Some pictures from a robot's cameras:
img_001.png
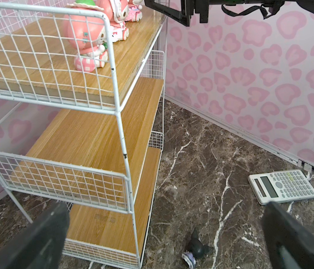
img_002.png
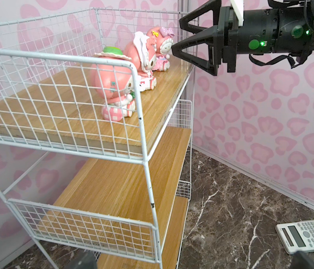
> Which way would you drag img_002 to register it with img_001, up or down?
Up.
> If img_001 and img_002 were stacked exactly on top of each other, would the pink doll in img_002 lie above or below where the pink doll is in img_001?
Below.
